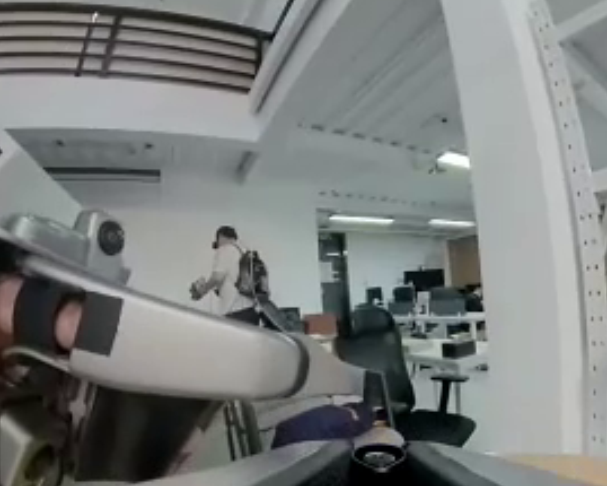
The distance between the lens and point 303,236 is 4.60 m.
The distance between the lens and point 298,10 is 1.97 m.
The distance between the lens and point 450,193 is 4.82 m.
